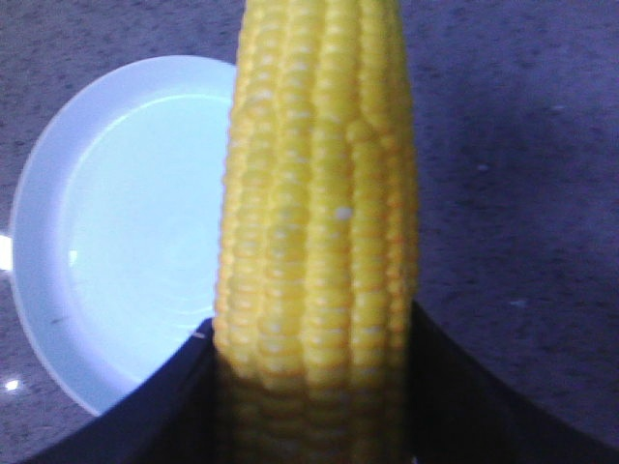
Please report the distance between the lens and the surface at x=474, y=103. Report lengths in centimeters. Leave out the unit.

21.6

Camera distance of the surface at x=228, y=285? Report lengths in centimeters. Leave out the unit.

9.0

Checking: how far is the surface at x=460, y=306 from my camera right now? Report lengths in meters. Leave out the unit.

0.207

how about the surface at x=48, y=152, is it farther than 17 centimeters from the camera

Yes

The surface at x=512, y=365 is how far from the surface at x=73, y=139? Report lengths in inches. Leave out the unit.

9.6

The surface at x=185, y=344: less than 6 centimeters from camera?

No

